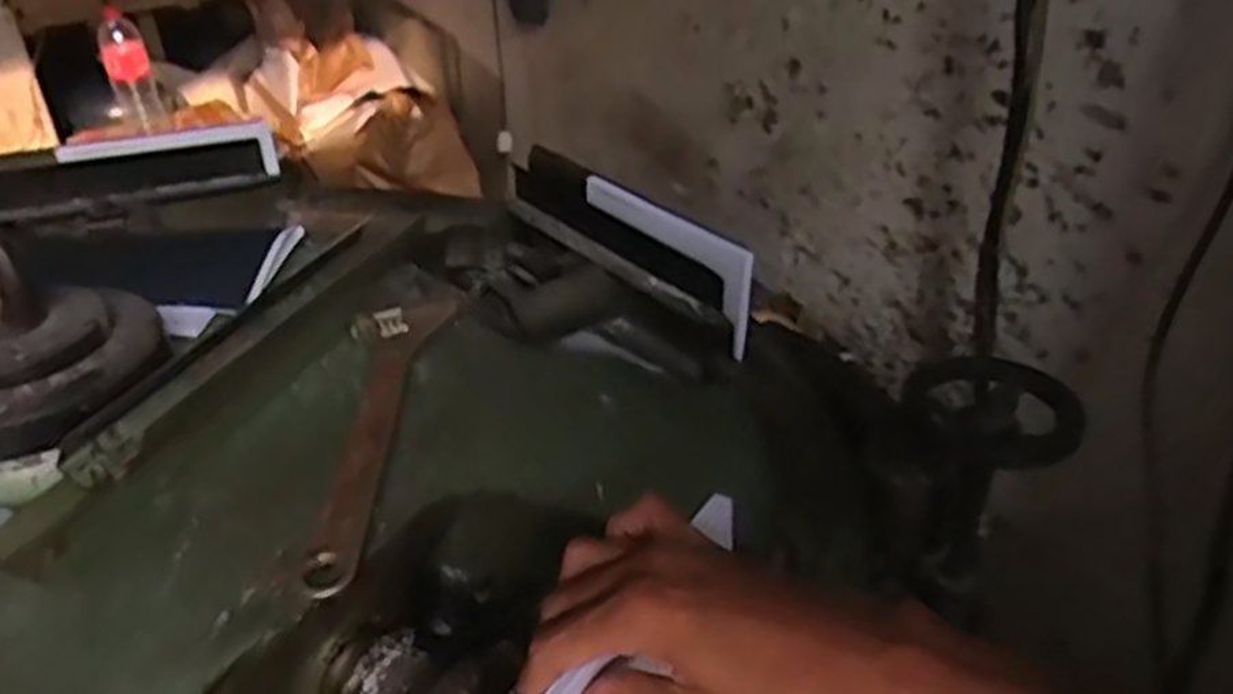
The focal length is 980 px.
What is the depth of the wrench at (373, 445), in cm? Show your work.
Opposite edges: (428, 300), (311, 599)
Physical size across the line of sight: about 23.2 cm
Size in the image = sqrt((428 - 311)^2 + (599 - 300)^2) = 321 px
Distance = focal length * physical size / size in the image = 980 * 23.2 / 321 = 70.8 cm
